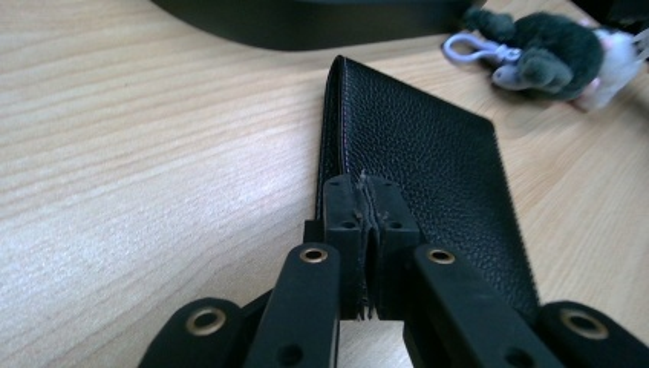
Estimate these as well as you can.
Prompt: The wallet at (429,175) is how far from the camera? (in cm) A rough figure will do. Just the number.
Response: 15

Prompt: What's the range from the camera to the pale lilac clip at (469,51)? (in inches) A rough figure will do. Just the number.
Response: 10

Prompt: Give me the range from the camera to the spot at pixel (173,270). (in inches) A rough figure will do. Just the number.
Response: 4

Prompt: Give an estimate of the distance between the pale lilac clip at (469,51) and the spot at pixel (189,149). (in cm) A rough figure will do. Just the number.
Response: 23

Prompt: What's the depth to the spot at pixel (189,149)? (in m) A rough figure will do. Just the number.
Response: 0.13

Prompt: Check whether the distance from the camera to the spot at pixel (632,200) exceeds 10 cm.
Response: Yes

